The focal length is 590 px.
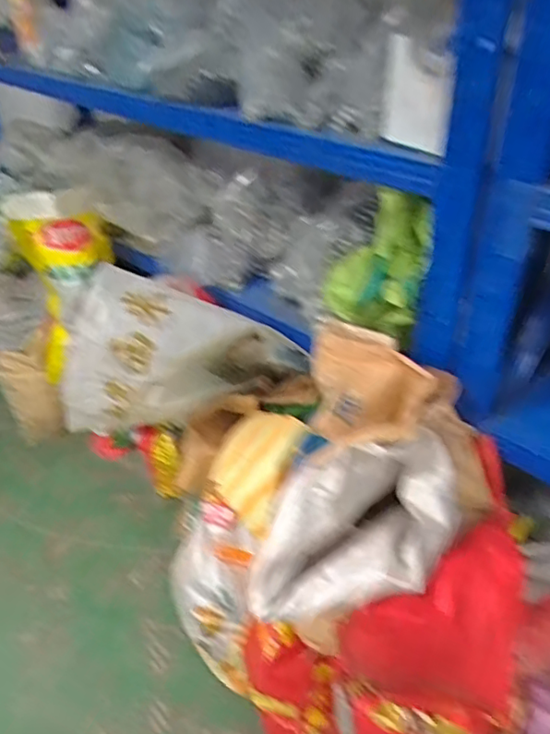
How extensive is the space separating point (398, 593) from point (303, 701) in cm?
48.2

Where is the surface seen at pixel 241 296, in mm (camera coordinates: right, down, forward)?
(-92, -192, 1627)

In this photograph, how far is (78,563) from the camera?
5.381ft

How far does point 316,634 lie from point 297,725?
18.5 centimetres

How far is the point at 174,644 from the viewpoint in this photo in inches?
55.64

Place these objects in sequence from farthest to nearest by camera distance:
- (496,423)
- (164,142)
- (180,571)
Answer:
(164,142) → (180,571) → (496,423)

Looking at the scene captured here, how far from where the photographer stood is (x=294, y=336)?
1440 mm

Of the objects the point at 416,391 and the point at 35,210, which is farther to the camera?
the point at 35,210

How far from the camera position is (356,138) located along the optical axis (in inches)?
46.58

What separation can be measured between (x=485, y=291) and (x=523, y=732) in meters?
0.717

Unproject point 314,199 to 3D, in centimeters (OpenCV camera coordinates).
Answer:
(11.1, -47.3, 168.3)

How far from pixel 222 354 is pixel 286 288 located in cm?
31.3

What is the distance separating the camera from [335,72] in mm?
1365

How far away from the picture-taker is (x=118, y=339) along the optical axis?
1.262 metres

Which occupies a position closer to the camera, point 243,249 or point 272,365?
point 272,365

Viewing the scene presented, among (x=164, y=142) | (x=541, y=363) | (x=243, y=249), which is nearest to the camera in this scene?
(x=541, y=363)

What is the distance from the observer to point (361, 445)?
2.648 ft

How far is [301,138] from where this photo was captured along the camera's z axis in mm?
1291

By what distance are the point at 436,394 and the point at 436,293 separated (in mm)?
192

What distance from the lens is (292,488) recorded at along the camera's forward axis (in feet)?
2.709

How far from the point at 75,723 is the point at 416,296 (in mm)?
1134

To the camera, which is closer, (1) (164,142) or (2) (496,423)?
(2) (496,423)

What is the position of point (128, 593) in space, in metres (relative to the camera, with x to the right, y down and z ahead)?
(-0.380, 0.587, 1.543)
